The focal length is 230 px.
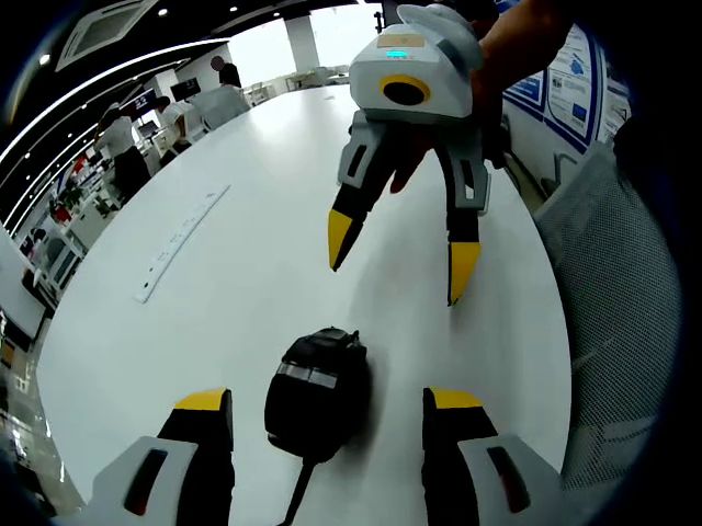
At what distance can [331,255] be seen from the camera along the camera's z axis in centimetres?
18.6

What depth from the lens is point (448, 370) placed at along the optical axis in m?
0.178

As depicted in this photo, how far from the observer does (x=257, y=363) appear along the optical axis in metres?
0.206

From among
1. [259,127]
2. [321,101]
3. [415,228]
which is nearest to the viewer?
[415,228]

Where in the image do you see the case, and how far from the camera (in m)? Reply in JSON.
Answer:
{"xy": [318, 392], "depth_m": 0.110}

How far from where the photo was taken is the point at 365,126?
15.1cm

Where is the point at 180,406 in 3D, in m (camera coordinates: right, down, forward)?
(-0.065, 0.054, 0.070)

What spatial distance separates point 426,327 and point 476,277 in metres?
0.088

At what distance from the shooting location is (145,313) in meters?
0.261

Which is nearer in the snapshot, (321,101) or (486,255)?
(486,255)

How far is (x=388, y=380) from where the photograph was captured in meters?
0.182

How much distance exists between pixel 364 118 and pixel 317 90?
153.8 centimetres

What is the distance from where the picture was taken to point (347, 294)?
0.788 feet

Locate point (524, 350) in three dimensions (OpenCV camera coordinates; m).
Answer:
(0.189, 0.074, 0.170)

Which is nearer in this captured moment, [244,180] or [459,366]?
[459,366]

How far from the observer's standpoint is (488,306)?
20.6 cm

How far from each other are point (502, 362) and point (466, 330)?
5.1cm

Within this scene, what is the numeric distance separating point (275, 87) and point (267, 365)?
236.26 inches
